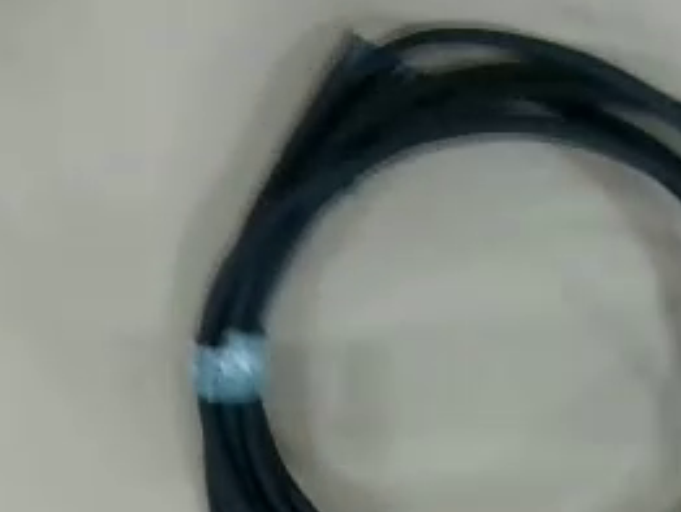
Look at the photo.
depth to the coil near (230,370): 8 in
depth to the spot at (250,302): 8 in
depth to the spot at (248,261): 7 in
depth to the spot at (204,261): 8 in
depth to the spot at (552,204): 8 in
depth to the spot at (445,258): 8 in
